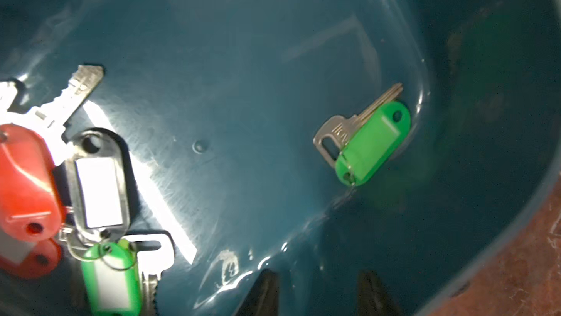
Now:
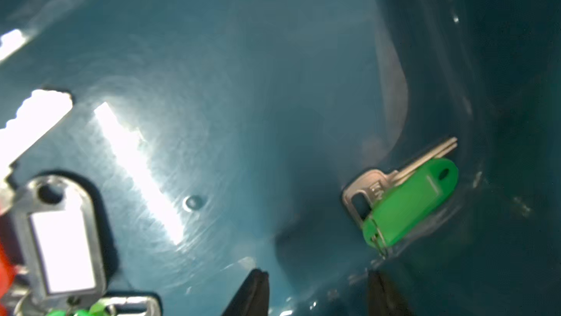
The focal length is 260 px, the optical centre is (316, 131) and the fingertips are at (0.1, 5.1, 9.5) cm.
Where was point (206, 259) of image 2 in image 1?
[213, 197]
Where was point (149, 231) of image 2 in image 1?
[168, 173]
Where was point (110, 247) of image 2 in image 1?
[133, 190]
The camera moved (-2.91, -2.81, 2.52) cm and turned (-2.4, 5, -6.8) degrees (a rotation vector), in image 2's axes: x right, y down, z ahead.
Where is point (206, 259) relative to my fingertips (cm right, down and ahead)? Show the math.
Match in image 1: (213, 197)
Lens distortion: small
Without the rotation = (213, 197) rotated by (2.4, -5, 6.8) degrees = (180, 174)
Shift in y = 174 − 259 = -85 px
Pixels from centre = 174 − 131 = 43 px
Depth = (focal length × move down − pixels from centre × move ahead) / shift = (260 × (-2.81) − 43 × 2.52) / (-85) = (-730.6 − 108.36) / (-85) = -838.96 / (-85) = 9.9 cm
Right of the camera ≈ -4.2 cm
Down from the camera ≈ 4.5 cm
Offset = (right, down, depth) − fingertips = (-4.2, 4.5, 9.9) − (0.1, 5.1, 9.5) = (-4.3, -0.6, 0.4) cm
Would the fingertips close on that exact spot? maybe
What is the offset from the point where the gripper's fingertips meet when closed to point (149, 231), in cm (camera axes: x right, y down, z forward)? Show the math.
Match in image 1: (168, 173)
Lens distortion: small
Without the rotation = (168, 173) rotated by (2.4, -5, 6.8) degrees = (134, 144)
Shift in y = 144 − 231 = -87 px
Pixels from centre = 144 − 131 = 13 px
Depth = (focal length × move down − pixels from centre × move ahead) / shift = (260 × (-2.81) − 13 × 2.52) / (-87) = (-730.6 − 32.76) / (-87) = -763.36 / (-87) = 8.8 cm
Right of the camera ≈ -5.6 cm
Down from the camera ≈ 3.1 cm
Offset = (right, down, depth) − fingertips = (-5.6, 3.1, 8.8) − (0.1, 5.1, 9.5) = (-5.7, -2.0, -0.7) cm
Would the fingertips close on that exact spot? no
